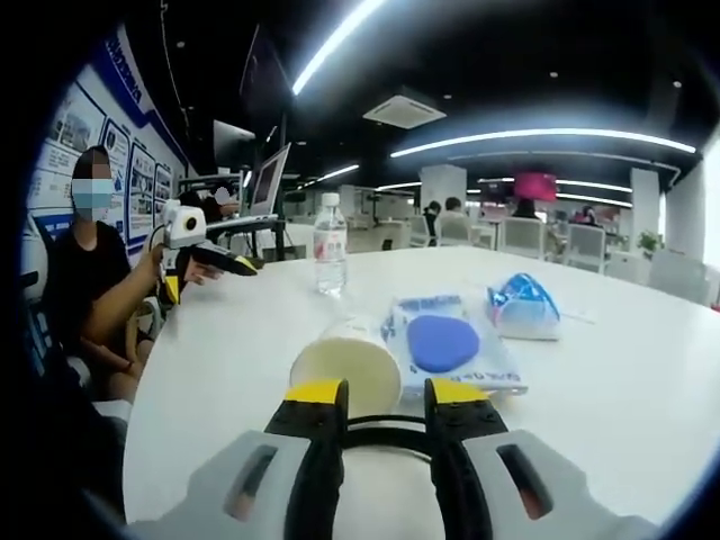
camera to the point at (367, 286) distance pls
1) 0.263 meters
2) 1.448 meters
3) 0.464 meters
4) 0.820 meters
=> 3
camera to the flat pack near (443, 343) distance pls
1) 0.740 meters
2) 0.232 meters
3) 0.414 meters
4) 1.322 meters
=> 2
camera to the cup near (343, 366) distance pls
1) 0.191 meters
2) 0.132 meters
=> 2
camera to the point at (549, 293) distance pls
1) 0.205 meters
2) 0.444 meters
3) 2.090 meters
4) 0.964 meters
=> 2
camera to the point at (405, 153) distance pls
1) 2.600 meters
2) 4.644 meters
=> 2
